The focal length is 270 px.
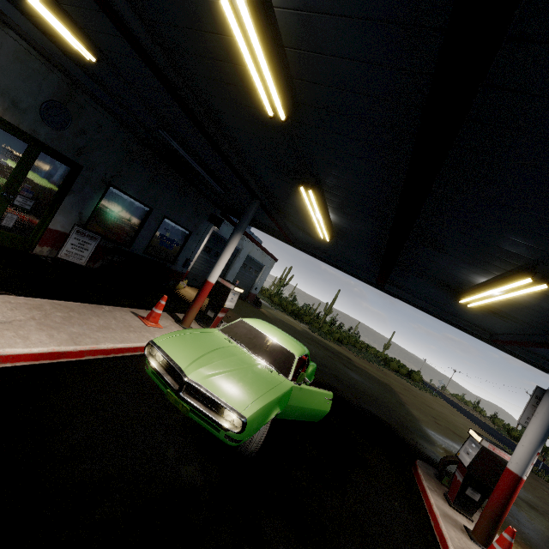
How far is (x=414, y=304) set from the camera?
29.9 ft

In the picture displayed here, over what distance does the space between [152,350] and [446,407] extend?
37065 millimetres

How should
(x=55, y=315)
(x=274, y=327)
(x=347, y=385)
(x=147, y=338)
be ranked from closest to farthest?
1. (x=55, y=315)
2. (x=147, y=338)
3. (x=274, y=327)
4. (x=347, y=385)

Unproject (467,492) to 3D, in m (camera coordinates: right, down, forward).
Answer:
(3.89, 4.41, 5.55)

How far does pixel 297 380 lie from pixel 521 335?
5627 mm

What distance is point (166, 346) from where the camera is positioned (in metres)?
3.86

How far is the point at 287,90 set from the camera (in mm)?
2961

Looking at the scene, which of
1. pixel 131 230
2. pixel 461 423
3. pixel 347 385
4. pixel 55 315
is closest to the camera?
pixel 55 315

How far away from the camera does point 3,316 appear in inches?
145

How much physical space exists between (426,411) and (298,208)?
770 inches

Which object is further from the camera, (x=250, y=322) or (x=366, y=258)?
(x=366, y=258)

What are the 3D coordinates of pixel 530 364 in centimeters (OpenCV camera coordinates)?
(738, 258, 791)

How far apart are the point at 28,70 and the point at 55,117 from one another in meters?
0.85

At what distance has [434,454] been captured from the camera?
371 inches

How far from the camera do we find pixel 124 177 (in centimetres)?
800

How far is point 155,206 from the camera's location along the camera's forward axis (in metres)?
9.35

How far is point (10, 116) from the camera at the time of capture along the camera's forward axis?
216 inches

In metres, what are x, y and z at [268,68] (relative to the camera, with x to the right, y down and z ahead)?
(-0.05, -2.03, 2.70)

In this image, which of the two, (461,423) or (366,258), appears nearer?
(366,258)

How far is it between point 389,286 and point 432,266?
3.92m

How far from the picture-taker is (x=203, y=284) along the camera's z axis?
284 inches

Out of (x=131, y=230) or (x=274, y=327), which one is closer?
(x=274, y=327)

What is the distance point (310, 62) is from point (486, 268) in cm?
412
